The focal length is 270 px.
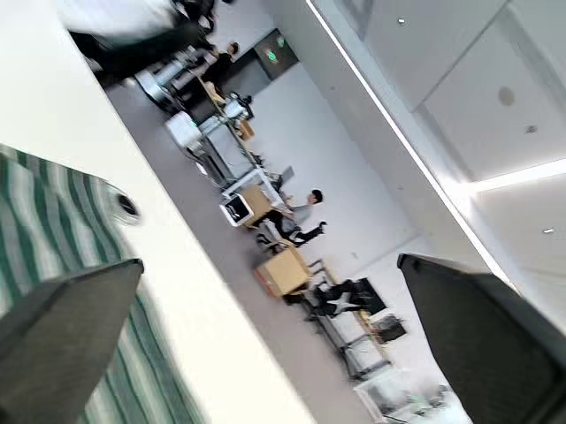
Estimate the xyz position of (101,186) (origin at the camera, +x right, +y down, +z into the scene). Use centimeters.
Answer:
(-21.4, -5.5, 32.4)

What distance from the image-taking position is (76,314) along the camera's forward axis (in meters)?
0.059

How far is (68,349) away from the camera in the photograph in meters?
0.055

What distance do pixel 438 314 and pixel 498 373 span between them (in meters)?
0.022

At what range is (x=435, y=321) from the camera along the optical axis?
0.079 metres

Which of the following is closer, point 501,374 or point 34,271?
point 501,374

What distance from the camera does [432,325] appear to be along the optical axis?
0.081m

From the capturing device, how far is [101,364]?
0.070 m

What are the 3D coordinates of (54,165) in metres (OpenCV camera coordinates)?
(-0.227, -0.067, 0.270)

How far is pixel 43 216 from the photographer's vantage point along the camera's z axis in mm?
225

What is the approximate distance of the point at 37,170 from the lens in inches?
9.71

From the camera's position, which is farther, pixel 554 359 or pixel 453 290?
pixel 453 290

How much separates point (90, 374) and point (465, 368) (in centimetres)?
9.1

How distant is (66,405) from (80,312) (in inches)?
0.73

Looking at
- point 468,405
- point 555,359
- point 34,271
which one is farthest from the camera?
point 34,271

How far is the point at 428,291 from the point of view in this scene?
0.082m

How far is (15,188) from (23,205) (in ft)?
0.055

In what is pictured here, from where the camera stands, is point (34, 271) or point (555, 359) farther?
point (34, 271)

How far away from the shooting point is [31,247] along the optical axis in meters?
0.203

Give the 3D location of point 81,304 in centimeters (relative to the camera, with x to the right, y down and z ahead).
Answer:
(-4.5, 1.6, 6.1)

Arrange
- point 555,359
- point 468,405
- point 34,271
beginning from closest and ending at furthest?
point 555,359, point 468,405, point 34,271

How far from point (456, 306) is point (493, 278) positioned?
0.036 ft

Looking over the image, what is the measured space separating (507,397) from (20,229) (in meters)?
0.287
